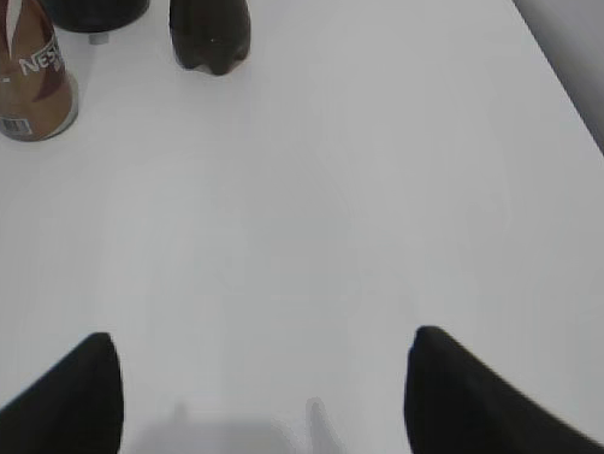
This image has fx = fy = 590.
From the fingertips, the distance to the coffee bottle seen at <12, 65> comes to 303 millimetres.
